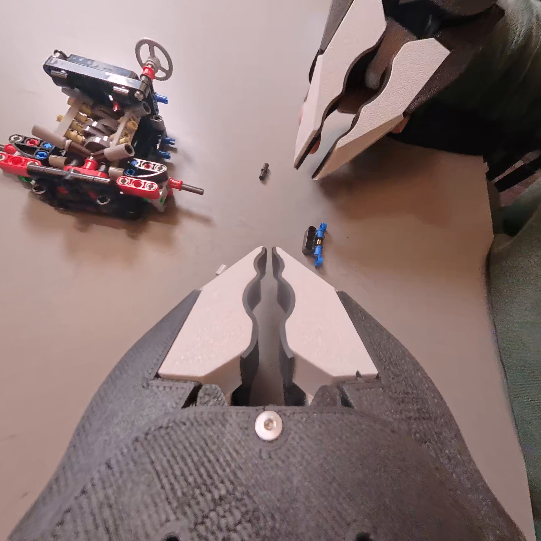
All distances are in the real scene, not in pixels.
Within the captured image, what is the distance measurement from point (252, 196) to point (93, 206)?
0.11 metres

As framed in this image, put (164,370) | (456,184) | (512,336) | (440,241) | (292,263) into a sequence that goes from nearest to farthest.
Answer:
(164,370) < (292,263) < (512,336) < (440,241) < (456,184)

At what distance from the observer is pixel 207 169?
7.47 inches

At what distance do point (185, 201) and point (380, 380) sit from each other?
0.557ft

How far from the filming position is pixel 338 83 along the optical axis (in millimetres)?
142

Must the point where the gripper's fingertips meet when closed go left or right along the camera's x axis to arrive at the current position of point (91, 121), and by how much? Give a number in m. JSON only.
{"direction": "left", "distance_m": 0.113}

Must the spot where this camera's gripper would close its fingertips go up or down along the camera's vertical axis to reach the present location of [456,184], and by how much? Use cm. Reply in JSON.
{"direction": "up", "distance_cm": 8.3}

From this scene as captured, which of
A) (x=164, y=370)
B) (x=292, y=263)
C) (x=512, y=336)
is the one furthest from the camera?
(x=512, y=336)

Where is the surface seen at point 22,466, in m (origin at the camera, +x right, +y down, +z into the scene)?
(-0.117, 0.093, 0.108)

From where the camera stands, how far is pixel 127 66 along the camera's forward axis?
208mm

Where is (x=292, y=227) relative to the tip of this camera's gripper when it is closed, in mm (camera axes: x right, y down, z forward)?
(18, -22, 36)

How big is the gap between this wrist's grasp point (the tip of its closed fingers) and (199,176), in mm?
91

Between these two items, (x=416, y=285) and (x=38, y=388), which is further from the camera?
(x=416, y=285)

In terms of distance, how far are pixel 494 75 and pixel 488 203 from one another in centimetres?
12.5

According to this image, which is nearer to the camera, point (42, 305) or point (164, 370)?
point (164, 370)

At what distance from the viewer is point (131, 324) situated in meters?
0.14

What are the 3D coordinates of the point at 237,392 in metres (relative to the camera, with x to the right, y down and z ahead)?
(-0.020, 0.074, 0.138)

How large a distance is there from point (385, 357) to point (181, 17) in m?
0.38

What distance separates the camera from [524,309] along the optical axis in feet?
0.57

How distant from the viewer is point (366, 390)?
0.200 ft

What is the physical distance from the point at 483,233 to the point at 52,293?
370 millimetres

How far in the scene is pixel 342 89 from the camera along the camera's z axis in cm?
14.2

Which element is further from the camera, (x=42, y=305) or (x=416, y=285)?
(x=416, y=285)

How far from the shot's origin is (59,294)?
13.5 cm

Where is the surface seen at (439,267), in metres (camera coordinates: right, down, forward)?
(0.155, -0.003, 0.209)

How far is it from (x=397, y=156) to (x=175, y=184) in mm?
236

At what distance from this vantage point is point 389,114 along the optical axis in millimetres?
142
